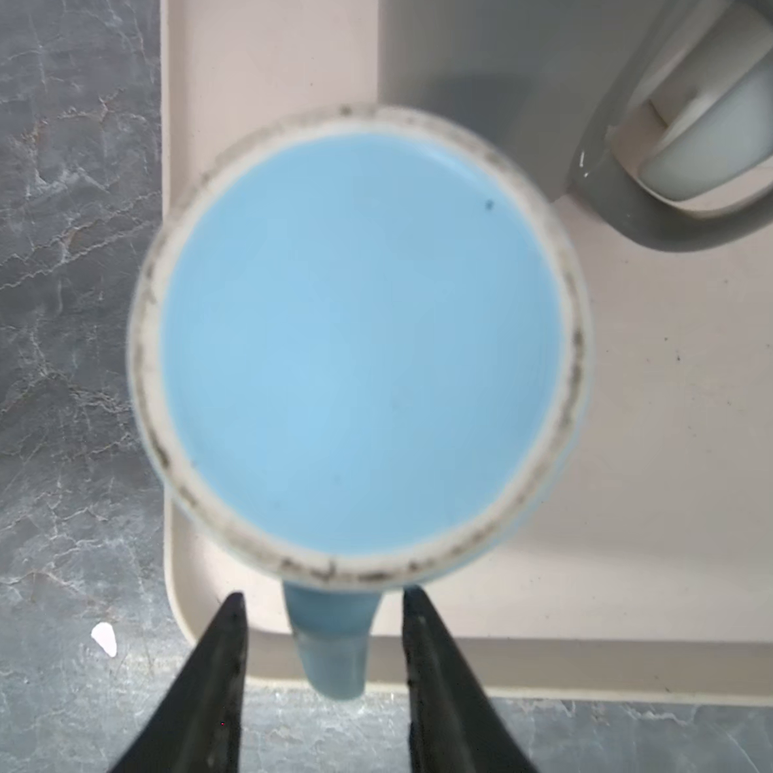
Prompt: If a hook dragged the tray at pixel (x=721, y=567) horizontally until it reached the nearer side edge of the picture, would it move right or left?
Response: right

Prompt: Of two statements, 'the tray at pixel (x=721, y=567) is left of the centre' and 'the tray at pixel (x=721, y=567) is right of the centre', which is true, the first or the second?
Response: the second

